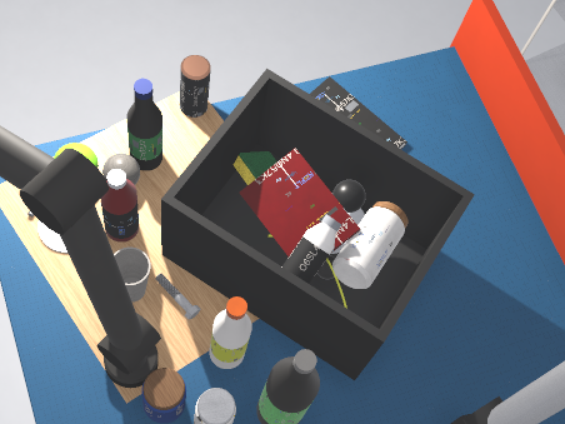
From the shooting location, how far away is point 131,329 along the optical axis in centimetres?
126.6

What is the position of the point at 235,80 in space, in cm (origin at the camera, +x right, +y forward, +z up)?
(-14.9, 280.0, 41.7)

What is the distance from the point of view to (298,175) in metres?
1.433

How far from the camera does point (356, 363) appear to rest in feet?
4.627

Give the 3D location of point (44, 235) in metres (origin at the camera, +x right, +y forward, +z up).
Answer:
(-0.414, 1.520, -0.041)

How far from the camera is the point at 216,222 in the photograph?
1.573 meters

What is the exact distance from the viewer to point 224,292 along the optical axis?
150.2cm

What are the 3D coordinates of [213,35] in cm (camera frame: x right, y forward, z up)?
(-22.6, 286.4, 57.3)

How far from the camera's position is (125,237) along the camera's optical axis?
1.520m

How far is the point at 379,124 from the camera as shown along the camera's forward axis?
169.3cm

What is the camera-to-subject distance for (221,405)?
4.321 feet

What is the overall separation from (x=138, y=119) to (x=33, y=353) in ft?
1.388

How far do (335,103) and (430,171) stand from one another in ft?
1.140

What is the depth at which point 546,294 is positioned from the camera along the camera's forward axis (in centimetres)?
159.3
